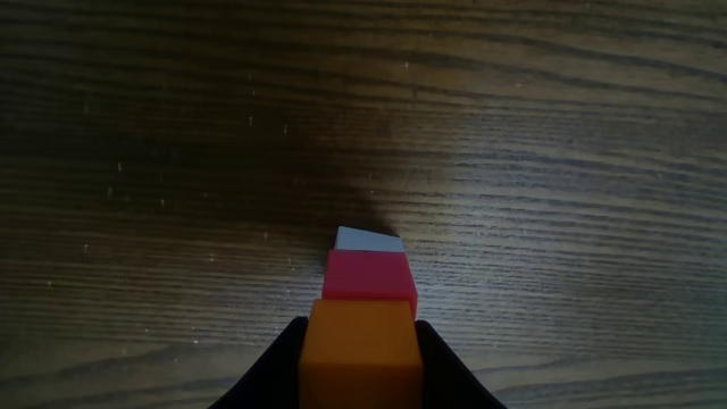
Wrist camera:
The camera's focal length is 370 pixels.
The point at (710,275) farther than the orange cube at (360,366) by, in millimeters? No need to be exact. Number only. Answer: 84
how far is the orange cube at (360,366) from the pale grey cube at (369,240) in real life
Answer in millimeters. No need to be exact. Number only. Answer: 74
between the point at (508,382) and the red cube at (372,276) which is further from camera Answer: point at (508,382)
